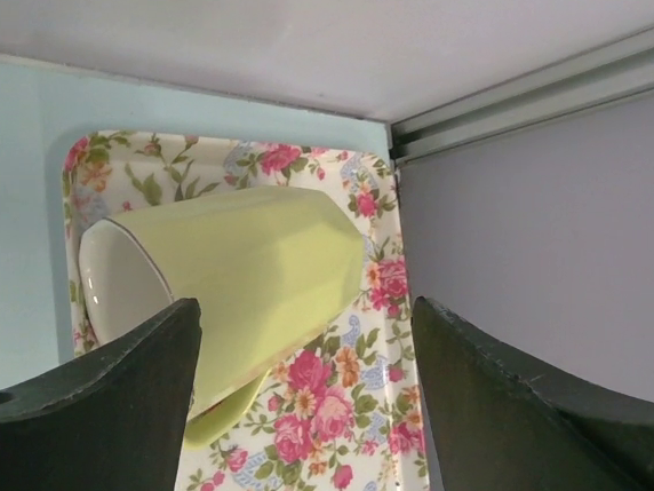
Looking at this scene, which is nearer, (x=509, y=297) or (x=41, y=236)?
(x=41, y=236)

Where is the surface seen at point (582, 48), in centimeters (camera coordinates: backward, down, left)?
(-29.6, -11.6, -15.0)

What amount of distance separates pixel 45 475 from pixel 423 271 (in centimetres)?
37.6

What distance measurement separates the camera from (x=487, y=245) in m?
0.375

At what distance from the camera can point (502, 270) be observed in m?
0.367

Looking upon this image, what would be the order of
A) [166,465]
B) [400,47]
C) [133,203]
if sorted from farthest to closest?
[400,47], [133,203], [166,465]

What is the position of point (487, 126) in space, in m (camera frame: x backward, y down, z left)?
(-0.358, -0.085, -0.115)

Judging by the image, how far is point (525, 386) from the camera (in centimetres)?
8.2

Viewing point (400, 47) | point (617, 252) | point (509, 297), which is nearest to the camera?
point (400, 47)

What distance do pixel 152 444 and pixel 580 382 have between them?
8.4 centimetres

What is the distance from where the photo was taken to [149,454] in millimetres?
99

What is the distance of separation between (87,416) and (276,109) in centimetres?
25.2

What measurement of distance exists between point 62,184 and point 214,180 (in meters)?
0.082

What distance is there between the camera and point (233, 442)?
25.4 cm

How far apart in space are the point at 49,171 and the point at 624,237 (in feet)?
1.052

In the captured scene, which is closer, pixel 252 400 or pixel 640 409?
pixel 640 409

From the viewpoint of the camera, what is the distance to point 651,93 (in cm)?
29.1

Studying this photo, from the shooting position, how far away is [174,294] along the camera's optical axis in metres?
0.159

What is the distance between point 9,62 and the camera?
0.205 m

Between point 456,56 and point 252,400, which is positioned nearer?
point 252,400

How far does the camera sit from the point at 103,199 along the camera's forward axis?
0.737ft

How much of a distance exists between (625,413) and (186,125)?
0.240 meters

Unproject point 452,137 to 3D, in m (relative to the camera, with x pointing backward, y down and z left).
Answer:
(-0.380, -0.082, -0.095)
